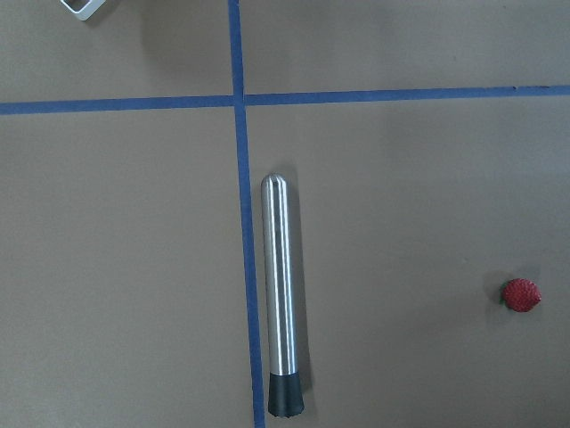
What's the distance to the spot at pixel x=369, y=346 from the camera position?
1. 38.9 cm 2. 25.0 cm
1
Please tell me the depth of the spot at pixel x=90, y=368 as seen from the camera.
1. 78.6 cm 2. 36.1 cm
2
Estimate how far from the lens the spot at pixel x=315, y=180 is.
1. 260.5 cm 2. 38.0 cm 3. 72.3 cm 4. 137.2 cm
2
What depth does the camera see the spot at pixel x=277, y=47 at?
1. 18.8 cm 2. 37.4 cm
2
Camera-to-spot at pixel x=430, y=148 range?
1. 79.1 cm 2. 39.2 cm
2
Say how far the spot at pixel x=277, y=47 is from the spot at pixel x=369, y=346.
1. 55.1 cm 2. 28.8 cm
2
